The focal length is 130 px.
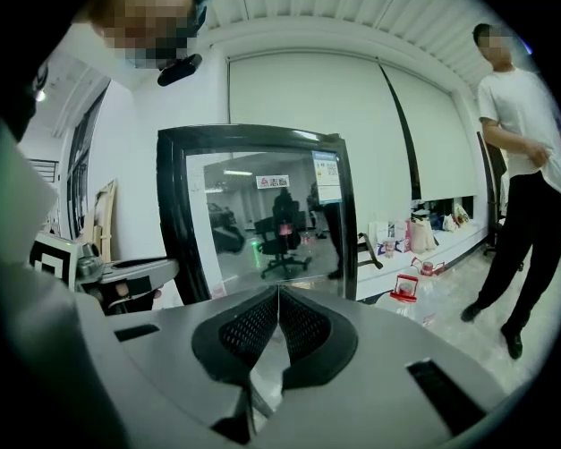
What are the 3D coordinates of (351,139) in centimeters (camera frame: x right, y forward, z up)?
(63.6, 101.2, 75.8)

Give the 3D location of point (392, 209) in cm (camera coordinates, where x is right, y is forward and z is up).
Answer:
(108.1, 108.5, 13.8)

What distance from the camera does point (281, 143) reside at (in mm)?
222

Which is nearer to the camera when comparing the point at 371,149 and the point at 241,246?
the point at 241,246

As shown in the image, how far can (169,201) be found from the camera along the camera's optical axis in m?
0.147

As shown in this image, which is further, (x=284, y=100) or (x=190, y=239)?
(x=284, y=100)

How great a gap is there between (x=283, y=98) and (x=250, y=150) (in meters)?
1.271

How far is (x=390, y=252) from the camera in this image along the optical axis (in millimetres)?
966

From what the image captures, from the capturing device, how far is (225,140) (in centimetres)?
17.6

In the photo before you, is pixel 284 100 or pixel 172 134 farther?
pixel 284 100

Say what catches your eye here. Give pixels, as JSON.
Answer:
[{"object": "white shirt", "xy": [522, 156]}]

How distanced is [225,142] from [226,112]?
122.0cm

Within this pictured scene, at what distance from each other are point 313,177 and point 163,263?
0.963ft

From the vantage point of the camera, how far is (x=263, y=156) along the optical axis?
0.708 feet

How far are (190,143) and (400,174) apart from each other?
1654 millimetres

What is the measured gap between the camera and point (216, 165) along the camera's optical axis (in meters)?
0.182

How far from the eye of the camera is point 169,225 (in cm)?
14.8

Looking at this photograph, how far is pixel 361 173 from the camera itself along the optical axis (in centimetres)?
105.1
